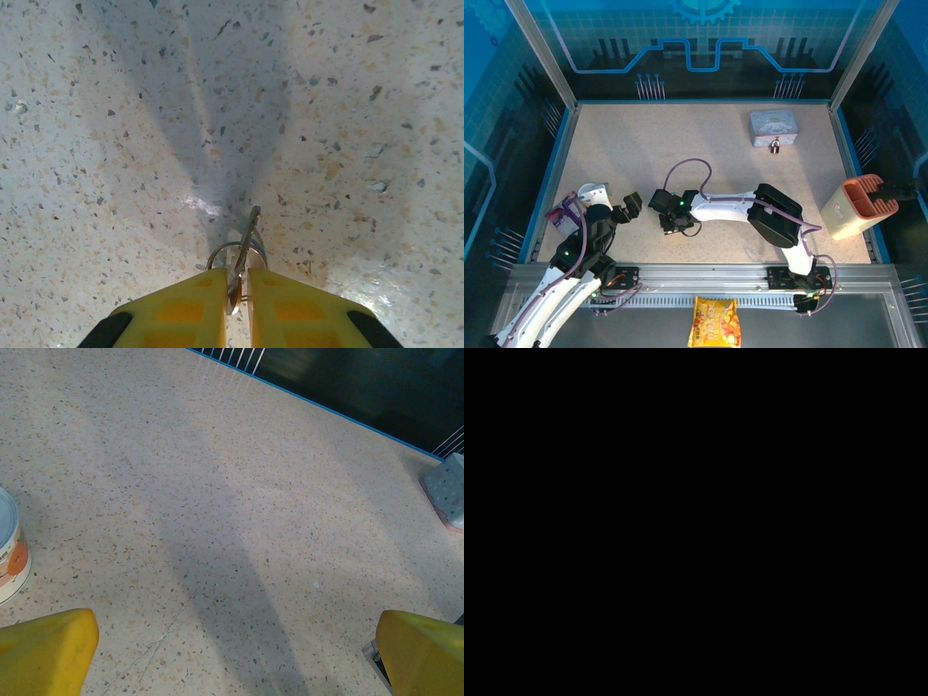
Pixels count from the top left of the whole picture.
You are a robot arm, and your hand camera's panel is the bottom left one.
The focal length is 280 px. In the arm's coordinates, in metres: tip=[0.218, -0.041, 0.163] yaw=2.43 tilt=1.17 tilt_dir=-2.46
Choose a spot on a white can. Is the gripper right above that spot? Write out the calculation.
White can: at (10, 543)
Spot straight below the gripper: (154, 686)
Error right in the picture ~ -0.110 m
Error up in the picture ~ 0.063 m
Picture right, in the arm's axes = (cos(yaw), sin(yaw)) = (cos(2.43), sin(2.43)) = (-0.757, 0.653)
Picture up, in the arm's axes = (-sin(yaw), cos(yaw)) = (-0.653, -0.757)
Move = error right * picture right + error up * picture up = -0.110 * (-0.757, 0.653) + 0.063 * (-0.653, -0.757) = (0.042, -0.120) m
Target = tip + move = (0.218, -0.041) + (0.042, -0.120) = (0.260, -0.161) m
Length of the move = sqrt(0.042**2 + (-0.120)**2) = 0.127 m
Lined up (within 0.02 m)? 0.127 >= 0.02, so no
